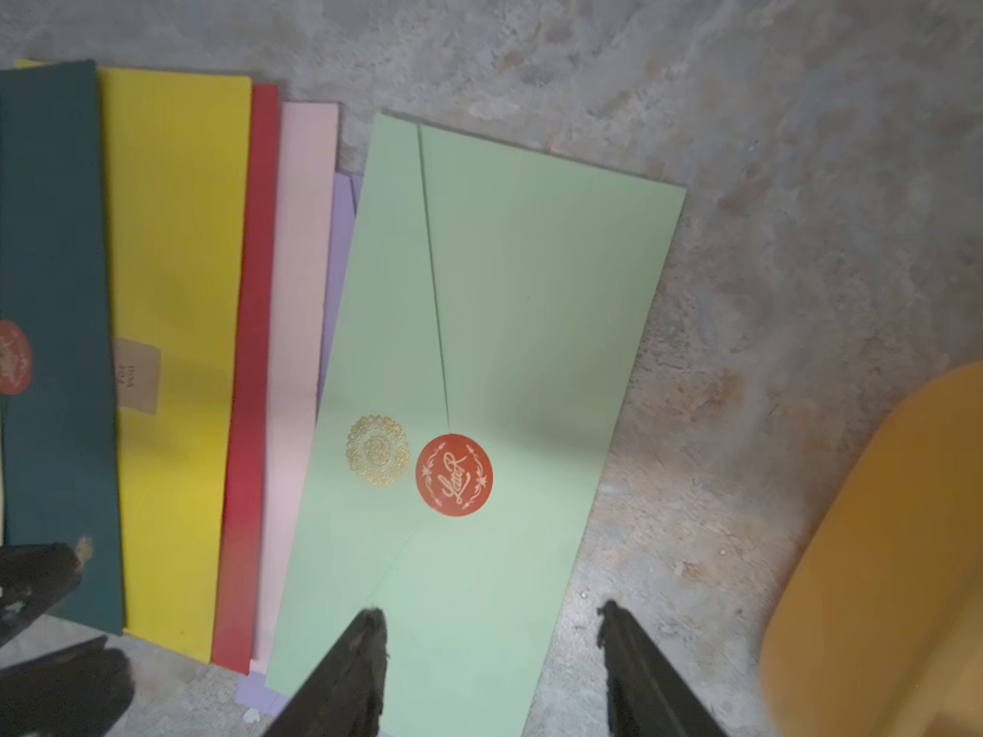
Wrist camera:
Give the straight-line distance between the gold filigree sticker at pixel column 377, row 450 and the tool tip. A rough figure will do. about 9 centimeters
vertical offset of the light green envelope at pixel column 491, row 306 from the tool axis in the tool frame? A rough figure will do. up by 4 centimeters
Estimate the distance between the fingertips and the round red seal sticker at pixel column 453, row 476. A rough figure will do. about 7 centimeters
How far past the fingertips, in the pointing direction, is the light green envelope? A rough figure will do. about 9 centimeters
